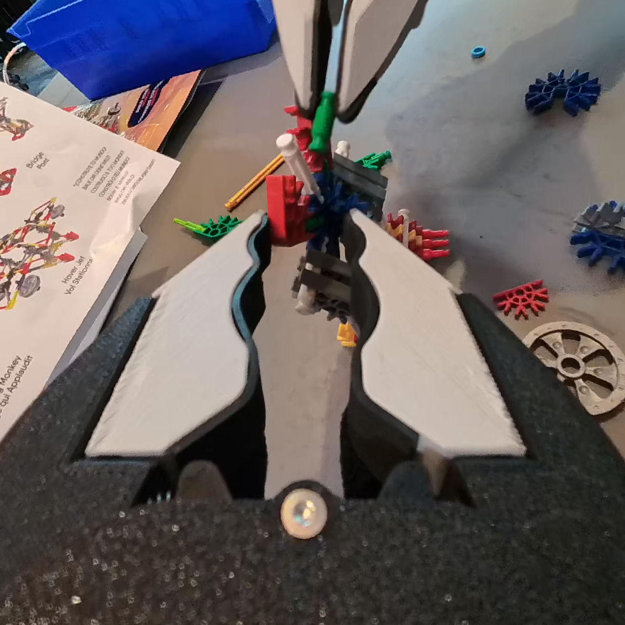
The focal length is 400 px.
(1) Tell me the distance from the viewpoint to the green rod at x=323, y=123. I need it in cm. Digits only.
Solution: 11.2
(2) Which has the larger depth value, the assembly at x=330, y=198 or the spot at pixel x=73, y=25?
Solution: spot at pixel x=73, y=25
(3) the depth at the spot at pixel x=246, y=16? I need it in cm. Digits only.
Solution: 34.6
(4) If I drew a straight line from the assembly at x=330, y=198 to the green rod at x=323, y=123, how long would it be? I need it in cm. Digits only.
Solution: 3.1
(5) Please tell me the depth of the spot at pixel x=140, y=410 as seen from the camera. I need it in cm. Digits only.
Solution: 7.1
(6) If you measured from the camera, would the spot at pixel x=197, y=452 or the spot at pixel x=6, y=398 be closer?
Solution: spot at pixel x=197, y=452
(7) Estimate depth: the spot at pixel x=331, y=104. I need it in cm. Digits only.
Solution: 11.1
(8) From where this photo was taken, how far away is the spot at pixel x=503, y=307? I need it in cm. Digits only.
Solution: 18.8
